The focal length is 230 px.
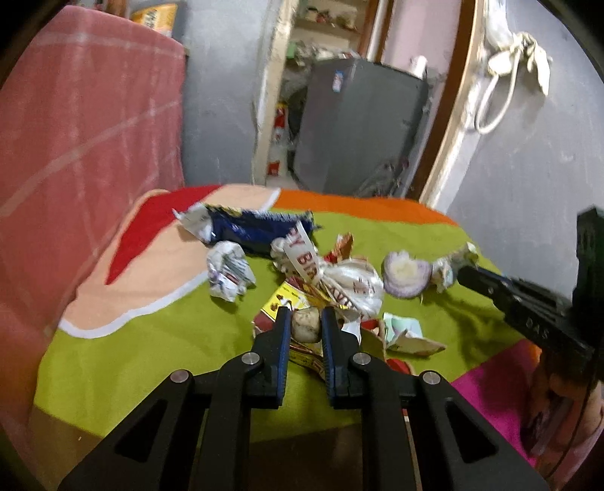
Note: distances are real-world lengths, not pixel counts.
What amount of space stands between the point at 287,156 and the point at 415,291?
4.928 ft

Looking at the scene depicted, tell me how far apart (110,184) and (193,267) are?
0.511 ft

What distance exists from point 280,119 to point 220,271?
149.1 centimetres

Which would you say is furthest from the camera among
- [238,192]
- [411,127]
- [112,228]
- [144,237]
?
[411,127]

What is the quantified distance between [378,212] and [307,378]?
0.25m

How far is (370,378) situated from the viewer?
6.4 cm

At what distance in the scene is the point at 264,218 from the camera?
18.4 cm

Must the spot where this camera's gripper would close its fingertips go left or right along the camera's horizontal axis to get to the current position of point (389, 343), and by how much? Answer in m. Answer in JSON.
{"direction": "right", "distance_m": 0.062}

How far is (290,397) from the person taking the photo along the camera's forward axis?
11.0 cm

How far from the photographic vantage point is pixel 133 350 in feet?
0.33

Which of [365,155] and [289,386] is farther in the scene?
[365,155]

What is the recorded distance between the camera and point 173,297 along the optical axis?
0.14 meters

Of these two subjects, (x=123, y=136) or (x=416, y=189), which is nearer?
(x=123, y=136)

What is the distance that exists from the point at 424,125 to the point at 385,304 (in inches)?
47.24

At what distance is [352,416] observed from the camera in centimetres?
10.6

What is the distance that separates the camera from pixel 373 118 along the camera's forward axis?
0.94 m

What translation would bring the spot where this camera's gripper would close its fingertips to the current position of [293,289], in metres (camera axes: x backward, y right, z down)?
(-0.021, -0.007, -0.012)

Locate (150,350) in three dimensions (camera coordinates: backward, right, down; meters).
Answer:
(-0.104, -0.088, 0.056)

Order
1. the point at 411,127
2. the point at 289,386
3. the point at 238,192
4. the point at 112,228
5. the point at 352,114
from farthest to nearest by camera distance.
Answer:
1. the point at 411,127
2. the point at 352,114
3. the point at 238,192
4. the point at 112,228
5. the point at 289,386

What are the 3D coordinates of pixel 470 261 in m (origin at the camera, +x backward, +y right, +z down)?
(-0.167, 0.148, 0.006)

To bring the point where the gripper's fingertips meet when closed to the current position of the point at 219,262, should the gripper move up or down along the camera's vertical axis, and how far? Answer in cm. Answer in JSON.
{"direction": "up", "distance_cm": 2.9}

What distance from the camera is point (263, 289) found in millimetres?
177

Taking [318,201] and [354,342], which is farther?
[318,201]

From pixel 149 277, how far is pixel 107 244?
4.54 inches

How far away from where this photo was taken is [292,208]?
265 millimetres

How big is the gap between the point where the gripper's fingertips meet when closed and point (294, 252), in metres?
0.04

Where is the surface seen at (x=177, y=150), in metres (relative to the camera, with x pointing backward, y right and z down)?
(-0.437, -0.288, -0.239)
